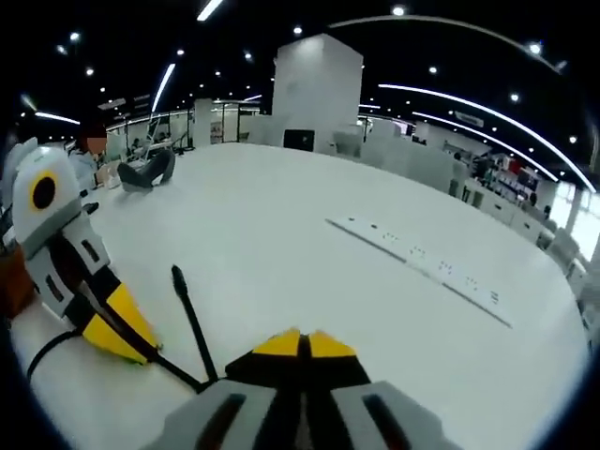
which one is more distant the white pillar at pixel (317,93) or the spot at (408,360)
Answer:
The white pillar at pixel (317,93)
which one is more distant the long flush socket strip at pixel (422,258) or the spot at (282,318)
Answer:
The long flush socket strip at pixel (422,258)
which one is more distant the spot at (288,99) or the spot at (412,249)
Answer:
The spot at (288,99)
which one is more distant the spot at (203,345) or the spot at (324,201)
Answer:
The spot at (324,201)
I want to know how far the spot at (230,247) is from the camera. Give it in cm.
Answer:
Roughly 20.9 cm
